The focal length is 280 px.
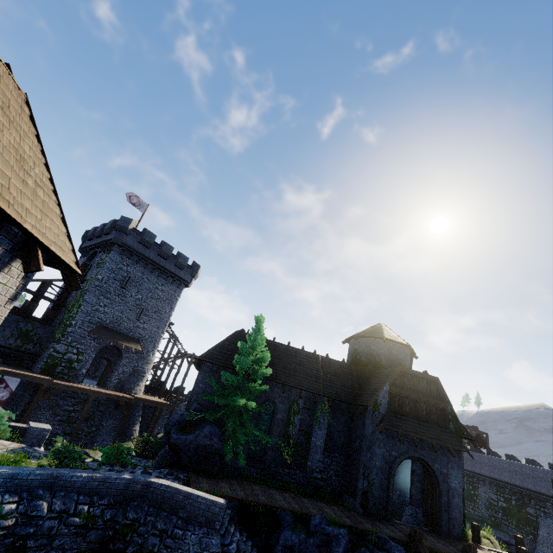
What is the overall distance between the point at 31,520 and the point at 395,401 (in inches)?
738

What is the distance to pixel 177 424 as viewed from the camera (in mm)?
15969

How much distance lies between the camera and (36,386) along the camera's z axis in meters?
23.5

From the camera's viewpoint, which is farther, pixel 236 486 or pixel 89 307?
pixel 89 307

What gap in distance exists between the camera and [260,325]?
1950 centimetres

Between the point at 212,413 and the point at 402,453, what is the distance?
1223 centimetres

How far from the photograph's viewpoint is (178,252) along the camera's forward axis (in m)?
36.0

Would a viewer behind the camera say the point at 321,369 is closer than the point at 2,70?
No

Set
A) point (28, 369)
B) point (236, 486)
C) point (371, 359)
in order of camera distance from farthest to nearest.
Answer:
point (28, 369), point (371, 359), point (236, 486)

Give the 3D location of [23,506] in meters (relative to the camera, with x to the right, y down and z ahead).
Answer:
(-7.22, 6.58, 7.90)

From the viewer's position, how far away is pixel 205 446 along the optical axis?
15258mm

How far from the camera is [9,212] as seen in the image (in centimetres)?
479

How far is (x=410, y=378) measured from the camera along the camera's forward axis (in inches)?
776

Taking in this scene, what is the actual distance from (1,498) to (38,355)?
23742 mm

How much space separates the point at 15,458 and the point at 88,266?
82.3 feet

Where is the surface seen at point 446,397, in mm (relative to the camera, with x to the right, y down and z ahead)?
(11993, 8575, 19531)

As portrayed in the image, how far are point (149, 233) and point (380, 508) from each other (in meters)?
32.2

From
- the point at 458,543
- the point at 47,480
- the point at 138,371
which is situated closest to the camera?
the point at 47,480

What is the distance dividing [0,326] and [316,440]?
2803 cm

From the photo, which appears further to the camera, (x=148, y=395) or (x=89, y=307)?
(x=148, y=395)

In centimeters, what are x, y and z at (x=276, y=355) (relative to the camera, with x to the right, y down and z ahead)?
(3, 638, 2233)

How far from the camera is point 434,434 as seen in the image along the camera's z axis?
17984mm

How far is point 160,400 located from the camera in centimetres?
3197
